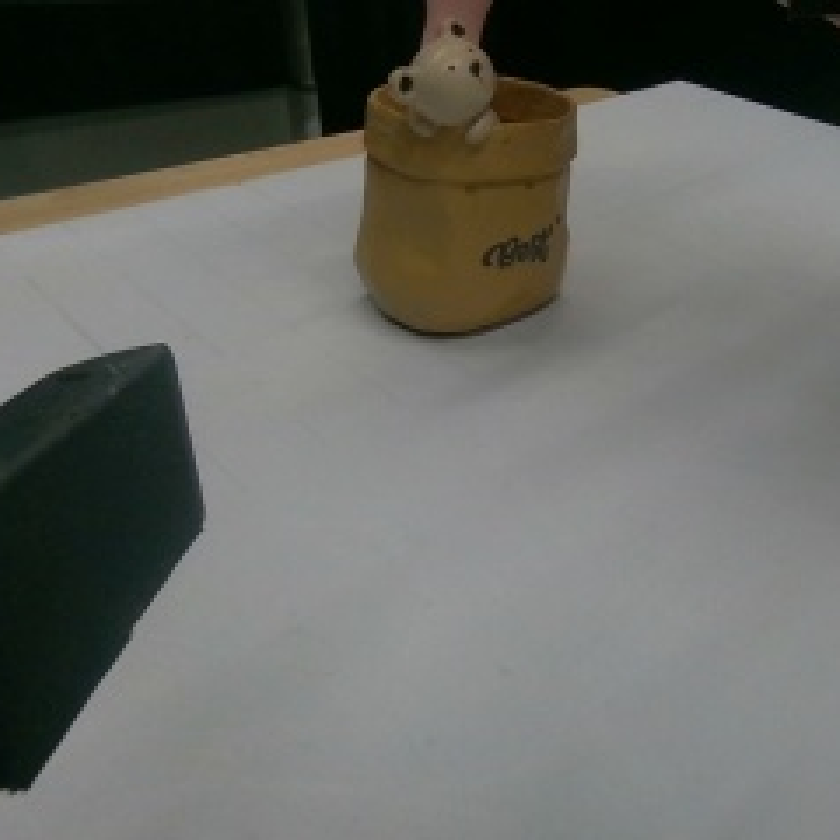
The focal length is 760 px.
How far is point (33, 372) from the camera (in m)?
0.26
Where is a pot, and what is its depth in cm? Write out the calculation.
Position in the image: (463, 211)
Edges: (364, 171), (567, 186)
Size in pixels = sqrt((567 - 364)^2 + (186 - 171)^2) = 204 px
True size ≈ 7.3 cm
Distance from the camera = focal length * true size / size in pixels = 760 * 7.3 / 204 = 27.2 cm
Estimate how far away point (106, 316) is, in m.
0.29
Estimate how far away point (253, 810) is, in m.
0.14
